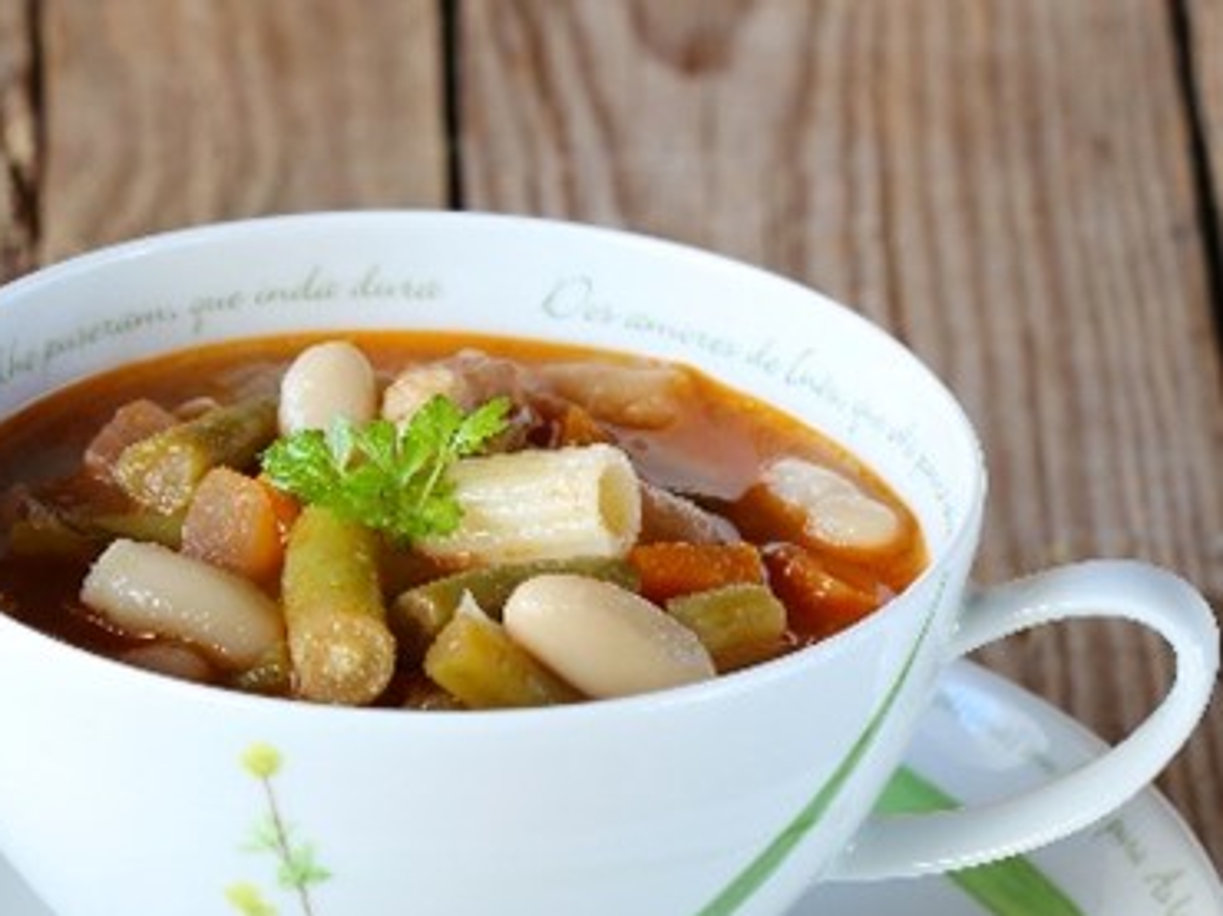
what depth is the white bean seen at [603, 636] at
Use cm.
56.3
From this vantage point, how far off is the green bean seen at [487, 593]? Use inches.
22.9
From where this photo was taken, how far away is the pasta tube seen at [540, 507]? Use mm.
589
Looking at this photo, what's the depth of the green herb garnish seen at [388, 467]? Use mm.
585
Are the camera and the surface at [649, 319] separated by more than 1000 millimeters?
no
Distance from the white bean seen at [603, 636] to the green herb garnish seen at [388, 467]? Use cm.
3.7
